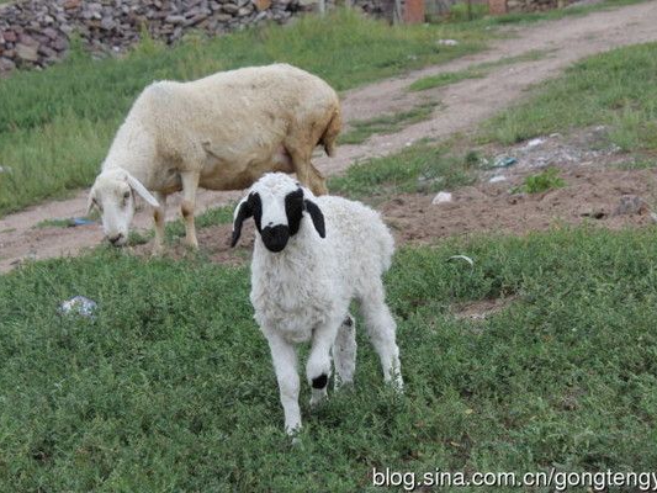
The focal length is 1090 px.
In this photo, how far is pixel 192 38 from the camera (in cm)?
2173

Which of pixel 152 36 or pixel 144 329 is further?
pixel 152 36

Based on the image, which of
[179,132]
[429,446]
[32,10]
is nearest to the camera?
[429,446]

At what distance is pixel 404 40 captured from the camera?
21.0 m

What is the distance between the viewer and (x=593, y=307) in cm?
626

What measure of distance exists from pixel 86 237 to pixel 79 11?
11.3m

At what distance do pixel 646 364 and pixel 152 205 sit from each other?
449 cm

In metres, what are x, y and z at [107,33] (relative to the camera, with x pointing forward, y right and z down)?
(21.81, -4.40, -4.24)

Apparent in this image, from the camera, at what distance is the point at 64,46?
21.1 metres

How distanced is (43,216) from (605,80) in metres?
7.41

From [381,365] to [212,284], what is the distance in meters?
2.02

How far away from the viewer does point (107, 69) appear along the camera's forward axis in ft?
62.9

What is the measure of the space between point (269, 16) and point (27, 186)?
10155 mm

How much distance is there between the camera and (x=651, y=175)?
9395 millimetres

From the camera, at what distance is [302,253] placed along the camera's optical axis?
5.34 metres

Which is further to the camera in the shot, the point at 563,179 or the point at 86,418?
the point at 563,179

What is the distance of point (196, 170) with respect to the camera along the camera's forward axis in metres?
9.70

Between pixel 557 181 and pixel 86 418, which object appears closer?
pixel 86 418

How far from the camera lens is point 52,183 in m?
13.6

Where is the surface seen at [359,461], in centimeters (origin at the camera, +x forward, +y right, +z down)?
(516, 15, 102)

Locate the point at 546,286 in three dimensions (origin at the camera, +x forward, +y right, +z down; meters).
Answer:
(6.79, 1.35, 0.25)

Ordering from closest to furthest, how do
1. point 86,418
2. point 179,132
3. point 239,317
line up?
point 86,418 → point 239,317 → point 179,132

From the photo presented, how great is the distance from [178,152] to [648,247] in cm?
433
